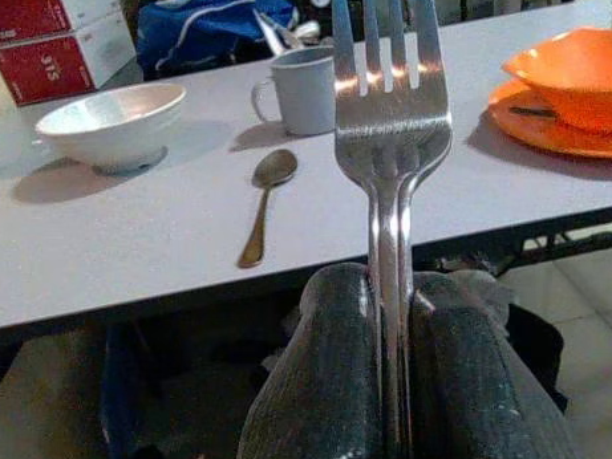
Q: Less than 0.4 meters between the lens and the blue bag at column 214, row 21?
(A) Yes
(B) No
A: (B)
Q: depth of the silver fork at column 388, row 93
(A) 0.202 meters
(B) 0.048 meters
(C) 0.077 meters
(D) 0.125 meters
A: (D)
Q: is point column 578, row 299 behind point column 250, row 276 depth-wise
(A) Yes
(B) No
A: (A)
Q: Which is more close to camera, point column 574, row 113 or point column 356, row 388?
(A) point column 574, row 113
(B) point column 356, row 388
A: (B)
Q: What distance is point column 106, row 240 from the camera at?
(A) 0.266 meters
(B) 0.800 meters
(C) 0.461 meters
(D) 1.387 meters
A: (C)
Q: Work out how far point column 335, row 317 is from the camera's viewpoint.
(A) 0.054 meters
(B) 0.076 meters
(C) 0.107 meters
(D) 0.151 meters
A: (B)
Q: does the camera sit more than 1.4 meters from point column 33, row 77
(A) No
(B) Yes
A: (A)
Q: The blue bag at column 214, row 21 and the silver fork at column 388, row 93: distance?
(A) 1.737 meters
(B) 0.909 meters
A: (B)
